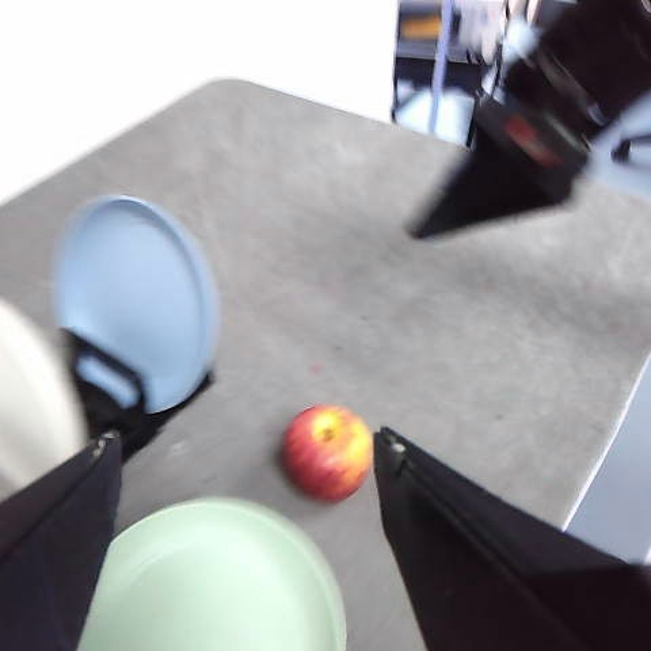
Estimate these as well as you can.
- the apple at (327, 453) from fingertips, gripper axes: Right by 6.2cm / down by 19.1cm / forward by 30.3cm
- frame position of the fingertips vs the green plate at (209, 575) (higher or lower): Higher
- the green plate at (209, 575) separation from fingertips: 38.6cm
